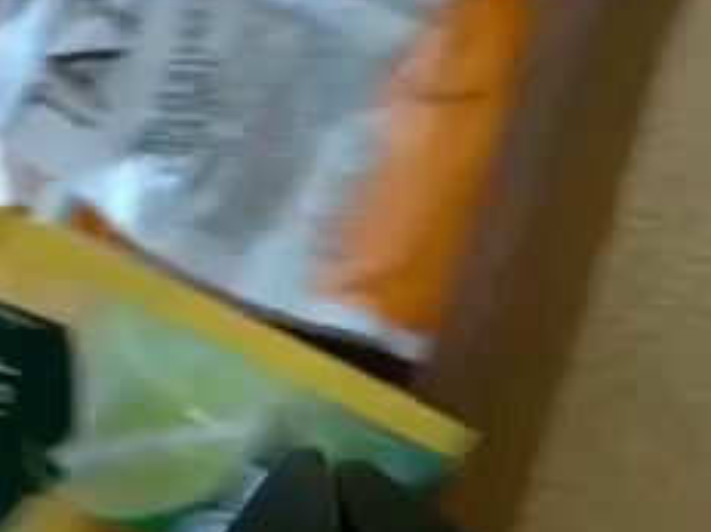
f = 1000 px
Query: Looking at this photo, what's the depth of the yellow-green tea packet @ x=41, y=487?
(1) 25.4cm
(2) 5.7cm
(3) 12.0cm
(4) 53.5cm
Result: 3
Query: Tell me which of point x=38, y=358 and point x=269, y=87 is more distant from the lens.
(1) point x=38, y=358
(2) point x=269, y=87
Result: 2
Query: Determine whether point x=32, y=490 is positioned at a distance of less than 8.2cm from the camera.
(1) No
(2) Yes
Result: 1
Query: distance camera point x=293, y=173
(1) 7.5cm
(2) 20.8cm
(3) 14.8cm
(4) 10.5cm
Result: 3
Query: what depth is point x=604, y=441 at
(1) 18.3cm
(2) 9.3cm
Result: 1
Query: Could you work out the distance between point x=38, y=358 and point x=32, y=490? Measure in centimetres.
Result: 1.7cm
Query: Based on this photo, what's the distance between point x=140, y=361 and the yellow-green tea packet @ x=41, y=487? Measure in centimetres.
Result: 2.1cm
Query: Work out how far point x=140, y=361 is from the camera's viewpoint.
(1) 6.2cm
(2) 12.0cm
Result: 2
